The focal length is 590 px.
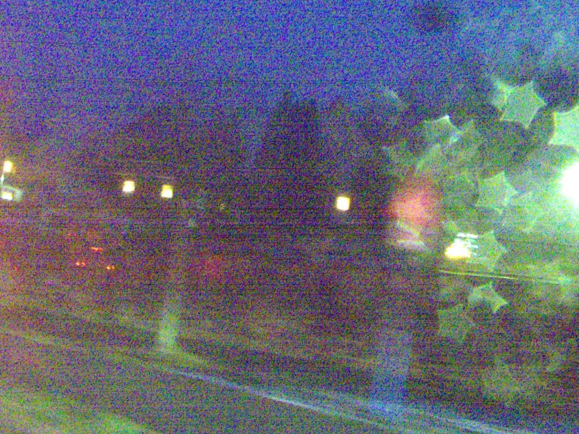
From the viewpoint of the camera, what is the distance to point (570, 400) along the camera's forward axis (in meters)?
14.1

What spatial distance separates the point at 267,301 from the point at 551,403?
25.8ft

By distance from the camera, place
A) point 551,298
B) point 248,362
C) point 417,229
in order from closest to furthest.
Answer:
point 417,229
point 248,362
point 551,298

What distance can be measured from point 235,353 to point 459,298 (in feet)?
20.0

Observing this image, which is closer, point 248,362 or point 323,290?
point 248,362

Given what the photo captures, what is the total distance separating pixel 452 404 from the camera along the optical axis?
11.4 metres

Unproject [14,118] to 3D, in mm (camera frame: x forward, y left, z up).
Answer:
(13886, 6383, 2158)

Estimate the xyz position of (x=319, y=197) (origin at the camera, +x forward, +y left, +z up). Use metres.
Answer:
(40.65, -2.00, 1.25)

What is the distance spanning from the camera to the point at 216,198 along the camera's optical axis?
444 inches

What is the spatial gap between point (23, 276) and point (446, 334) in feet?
44.8

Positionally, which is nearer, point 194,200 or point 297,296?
point 194,200

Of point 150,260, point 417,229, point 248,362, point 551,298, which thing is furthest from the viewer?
point 150,260

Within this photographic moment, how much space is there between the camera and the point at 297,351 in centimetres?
1626

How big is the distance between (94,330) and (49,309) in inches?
185

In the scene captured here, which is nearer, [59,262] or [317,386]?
[317,386]

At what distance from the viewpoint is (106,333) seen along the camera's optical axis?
48.2ft

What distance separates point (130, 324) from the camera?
18.0 meters

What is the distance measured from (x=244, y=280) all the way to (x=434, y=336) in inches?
222

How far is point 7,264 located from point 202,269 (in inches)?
282

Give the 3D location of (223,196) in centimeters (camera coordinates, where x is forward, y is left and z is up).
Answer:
(1150, 127, 37)

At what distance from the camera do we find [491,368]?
1485 centimetres

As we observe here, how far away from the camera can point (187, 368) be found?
32.1 ft

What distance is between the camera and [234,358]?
1359 cm
